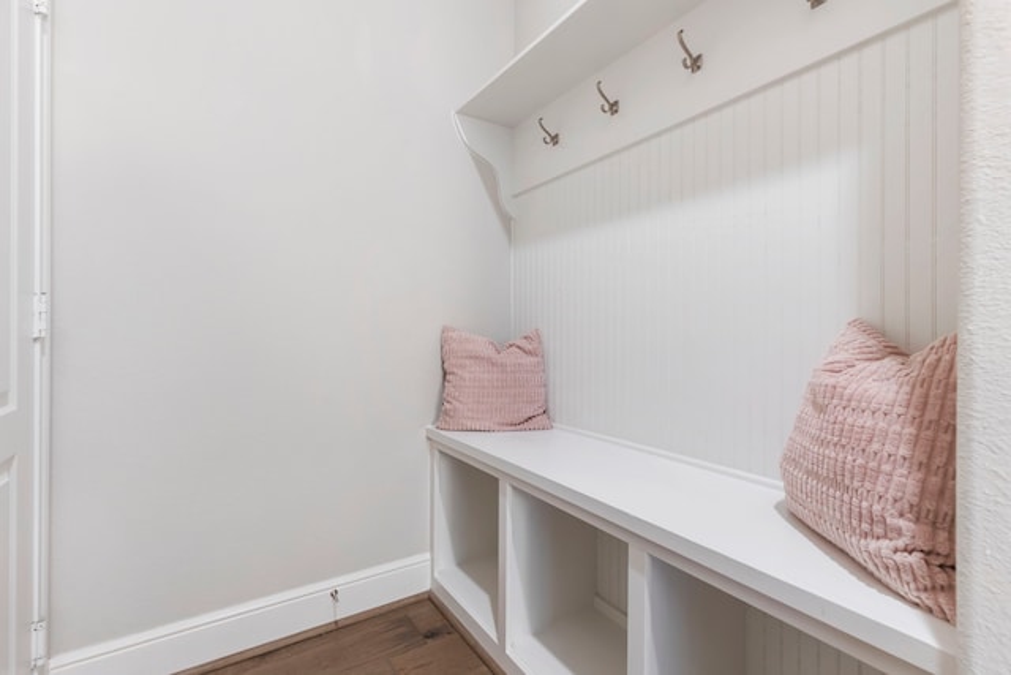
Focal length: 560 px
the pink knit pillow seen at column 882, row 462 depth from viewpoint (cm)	87.9
